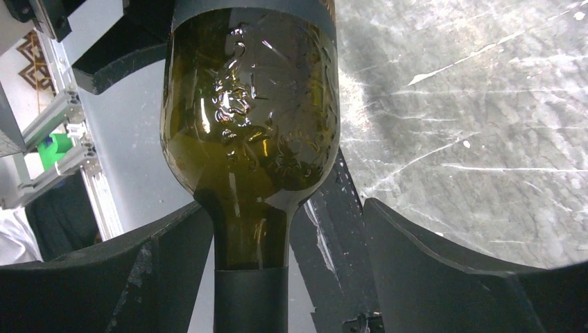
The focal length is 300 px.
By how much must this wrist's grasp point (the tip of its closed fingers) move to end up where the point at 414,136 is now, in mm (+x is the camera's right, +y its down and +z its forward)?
(137, -51, 192)

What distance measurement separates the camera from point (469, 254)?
0.080m

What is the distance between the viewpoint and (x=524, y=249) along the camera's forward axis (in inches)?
11.96

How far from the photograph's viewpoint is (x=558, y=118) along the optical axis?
0.281 meters

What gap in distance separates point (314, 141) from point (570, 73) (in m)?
0.304

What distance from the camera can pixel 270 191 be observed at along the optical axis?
4.14 inches

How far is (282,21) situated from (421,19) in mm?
283

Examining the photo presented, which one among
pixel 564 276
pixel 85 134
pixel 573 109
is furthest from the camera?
pixel 85 134

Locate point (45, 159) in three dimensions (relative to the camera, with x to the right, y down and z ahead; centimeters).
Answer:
(-61.6, -1.4, 72.1)

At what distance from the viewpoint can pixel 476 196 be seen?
31.9cm

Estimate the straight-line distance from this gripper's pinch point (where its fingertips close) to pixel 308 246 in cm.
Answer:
28.2

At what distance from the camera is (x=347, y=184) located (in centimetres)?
38.3

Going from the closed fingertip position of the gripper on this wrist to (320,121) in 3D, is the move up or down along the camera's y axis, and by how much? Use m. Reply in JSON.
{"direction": "up", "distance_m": 0.035}

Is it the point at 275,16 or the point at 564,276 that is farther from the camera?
the point at 275,16

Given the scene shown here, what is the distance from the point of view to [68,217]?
83.0cm

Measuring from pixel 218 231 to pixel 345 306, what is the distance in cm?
34.3

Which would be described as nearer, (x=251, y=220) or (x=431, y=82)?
(x=251, y=220)

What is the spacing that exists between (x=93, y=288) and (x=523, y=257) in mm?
371

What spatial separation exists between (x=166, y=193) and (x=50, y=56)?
446mm

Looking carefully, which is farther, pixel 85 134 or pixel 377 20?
pixel 85 134

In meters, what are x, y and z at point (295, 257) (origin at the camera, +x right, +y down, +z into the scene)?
(-0.005, 0.130, 0.426)

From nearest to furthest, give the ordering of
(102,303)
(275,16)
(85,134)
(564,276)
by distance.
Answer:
(564,276)
(102,303)
(275,16)
(85,134)

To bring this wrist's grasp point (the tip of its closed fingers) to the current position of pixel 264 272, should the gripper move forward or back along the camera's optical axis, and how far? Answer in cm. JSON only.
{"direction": "back", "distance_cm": 4.2}

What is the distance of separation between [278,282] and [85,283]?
2.52 inches

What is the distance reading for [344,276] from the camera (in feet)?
1.299

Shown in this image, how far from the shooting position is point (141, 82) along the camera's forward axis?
0.548 meters

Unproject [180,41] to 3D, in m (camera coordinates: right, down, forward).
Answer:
(-0.043, -0.045, 0.108)
